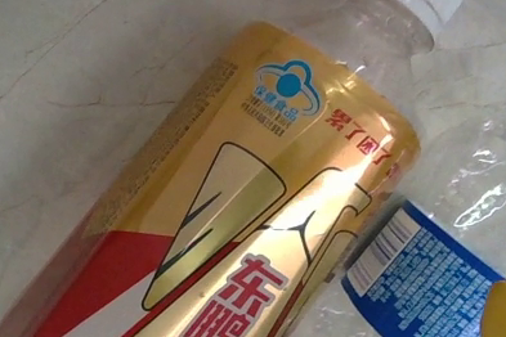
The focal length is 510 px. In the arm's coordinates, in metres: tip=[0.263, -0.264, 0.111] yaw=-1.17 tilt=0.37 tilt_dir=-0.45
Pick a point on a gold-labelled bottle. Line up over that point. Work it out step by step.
Gold-labelled bottle: at (249, 241)
Where the gripper would land: (197, 239)
Gap right in the image ≈ 0.013 m
Gap up in the image ≈ -0.001 m
Image right, in the arm's axes = (cos(yaw), sin(yaw)) = (cos(-1.17), sin(-1.17)) = (0.390, -0.921)
Image up, in the arm's axes = (-sin(yaw), cos(yaw)) = (0.921, 0.390)
Move = gap right × image right + gap up × image up = 0.013 × (0.390, -0.921) + (-0.001) × (0.921, 0.390) = (0.004, -0.012) m
Goal = tip + move = (0.263, -0.264) + (0.004, -0.012) = (0.267, -0.276) m
Length of the move = √(0.004² + (-0.012)²) = 0.013 m
Lined up already (within 0.02 m)? 0.013 < 0.02, so yes
